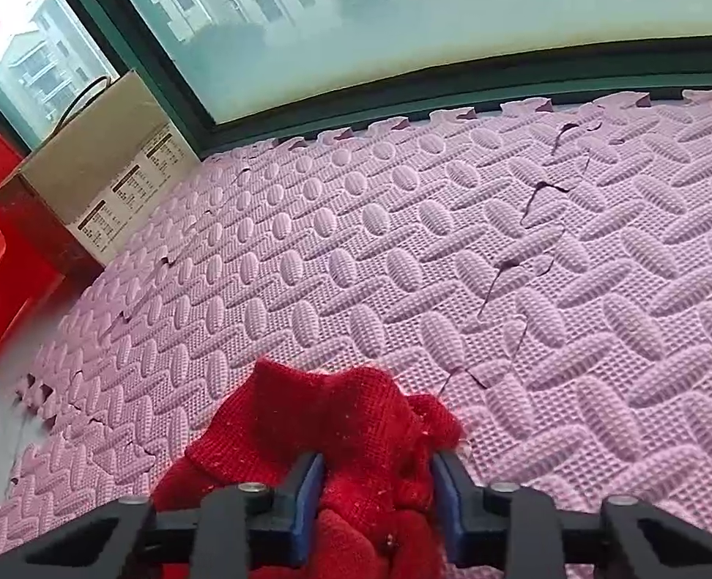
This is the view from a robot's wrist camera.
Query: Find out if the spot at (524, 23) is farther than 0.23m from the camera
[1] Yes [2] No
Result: [1]
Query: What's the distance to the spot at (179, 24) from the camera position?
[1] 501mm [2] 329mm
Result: [1]
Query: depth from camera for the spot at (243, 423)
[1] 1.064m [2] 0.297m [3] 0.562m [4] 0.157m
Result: [4]
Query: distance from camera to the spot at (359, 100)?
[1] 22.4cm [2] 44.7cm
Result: [2]
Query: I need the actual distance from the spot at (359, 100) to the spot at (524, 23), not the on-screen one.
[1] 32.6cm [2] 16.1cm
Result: [2]
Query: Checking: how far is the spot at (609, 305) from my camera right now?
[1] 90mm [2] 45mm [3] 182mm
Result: [3]
